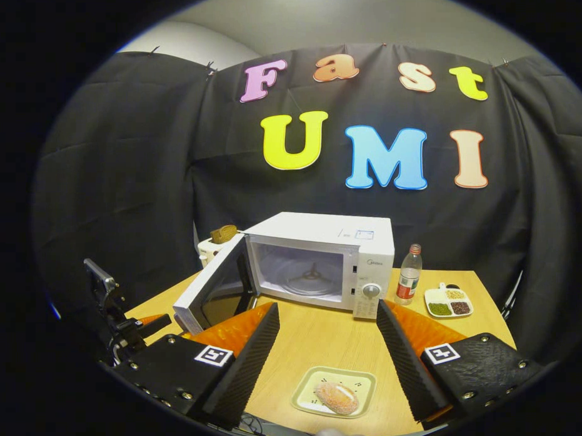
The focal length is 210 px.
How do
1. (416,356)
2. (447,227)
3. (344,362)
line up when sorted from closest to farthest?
(416,356)
(344,362)
(447,227)

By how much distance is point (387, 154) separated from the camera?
842mm

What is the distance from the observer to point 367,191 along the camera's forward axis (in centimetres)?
90.7

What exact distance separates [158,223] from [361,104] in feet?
4.255

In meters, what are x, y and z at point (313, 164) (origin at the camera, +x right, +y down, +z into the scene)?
(0.103, -0.297, 0.952)

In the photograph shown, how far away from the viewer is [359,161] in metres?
0.889

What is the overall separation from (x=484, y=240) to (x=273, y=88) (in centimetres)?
144.4

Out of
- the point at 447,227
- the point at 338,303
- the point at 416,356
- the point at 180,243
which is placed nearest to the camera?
the point at 416,356

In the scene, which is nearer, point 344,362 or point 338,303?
point 344,362

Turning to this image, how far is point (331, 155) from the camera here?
92.6cm

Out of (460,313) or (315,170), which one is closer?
(460,313)

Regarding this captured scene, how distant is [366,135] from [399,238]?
1.997 ft

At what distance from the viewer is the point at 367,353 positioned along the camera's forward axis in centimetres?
38.7

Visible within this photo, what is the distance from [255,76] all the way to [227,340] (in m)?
1.306

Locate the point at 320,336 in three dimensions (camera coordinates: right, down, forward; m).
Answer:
(0.067, 0.383, 0.477)

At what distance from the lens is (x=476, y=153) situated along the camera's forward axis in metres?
0.627

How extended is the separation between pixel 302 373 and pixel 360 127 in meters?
1.121

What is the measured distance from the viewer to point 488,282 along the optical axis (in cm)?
63.3

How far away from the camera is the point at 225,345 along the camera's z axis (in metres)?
0.085

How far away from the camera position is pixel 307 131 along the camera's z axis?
0.905m

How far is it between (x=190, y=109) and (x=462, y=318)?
5.527 feet

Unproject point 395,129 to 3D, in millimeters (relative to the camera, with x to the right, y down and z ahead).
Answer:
(494, -508, 814)
